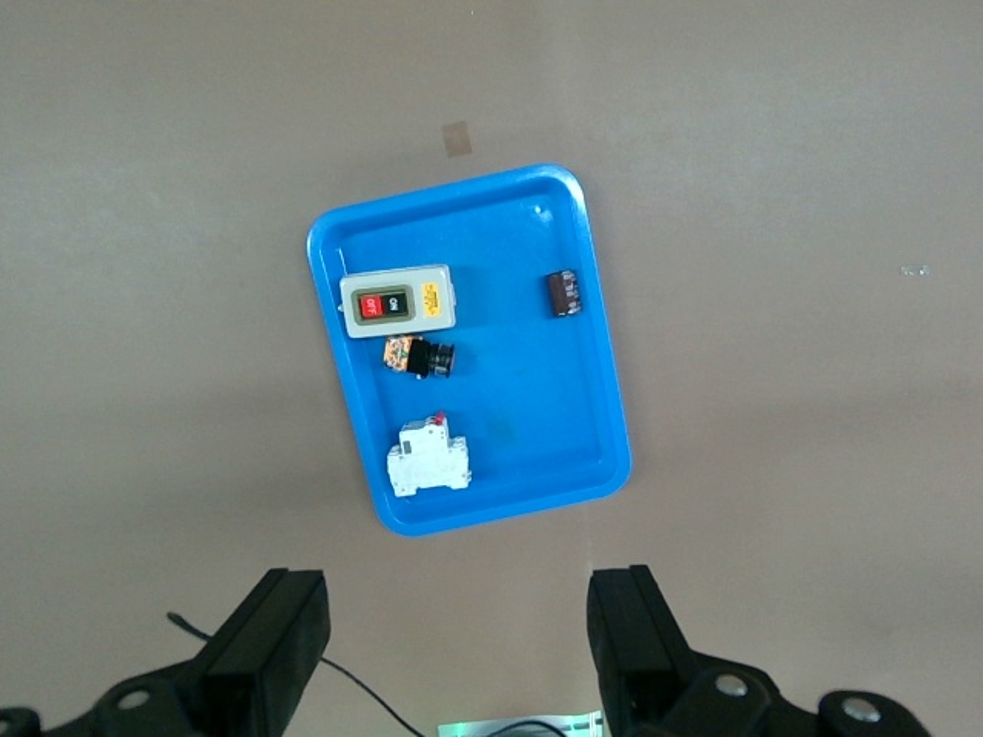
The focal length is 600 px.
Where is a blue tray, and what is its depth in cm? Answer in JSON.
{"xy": [530, 395], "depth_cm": 61.5}
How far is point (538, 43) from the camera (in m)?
0.552
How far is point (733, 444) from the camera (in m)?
0.631
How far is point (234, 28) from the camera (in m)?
0.544
